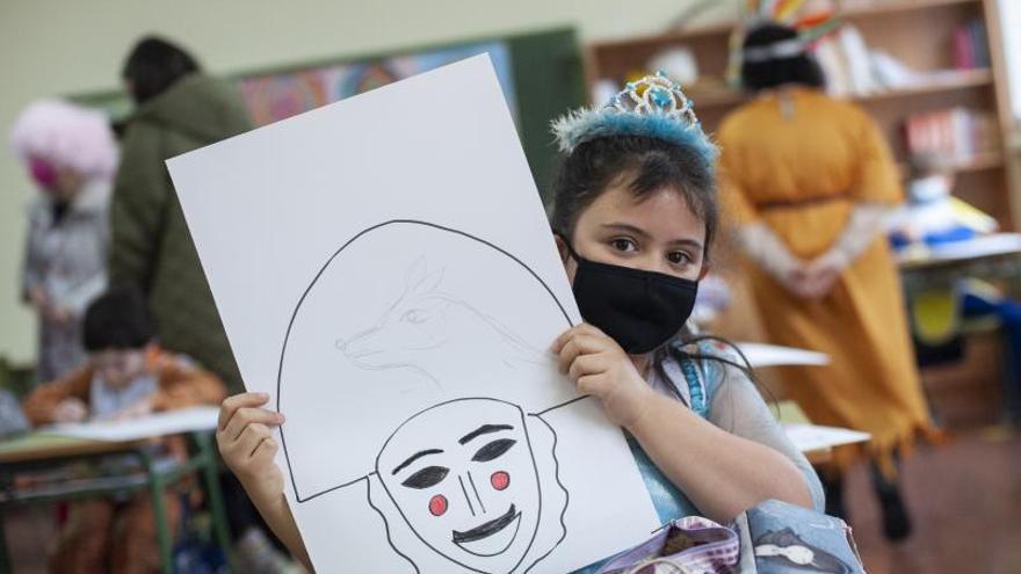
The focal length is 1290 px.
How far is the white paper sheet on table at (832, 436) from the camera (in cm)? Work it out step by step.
Edge pixels: (789, 438), (870, 438)
True size ≈ 11.0 cm
Size in pixels = 870 − 789 = 81 px
Depth = focal length × true size / size in pixels = 1290 × 11.0 / 81 = 175.2 cm
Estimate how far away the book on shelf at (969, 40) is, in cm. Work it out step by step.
Edge pixels: (971, 20), (971, 68)
True size ≈ 25.8 cm
Size in pixels = 68 − 20 = 48 px
Depth = focal length × true size / size in pixels = 1290 × 25.8 / 48 = 693.4 cm
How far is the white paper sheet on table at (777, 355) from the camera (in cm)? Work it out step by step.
Edge pixels: (743, 355), (828, 355)
True size ≈ 14.7 cm
Size in pixels = 828 − 743 = 85 px
Depth = focal length × true size / size in pixels = 1290 × 14.7 / 85 = 223.1 cm
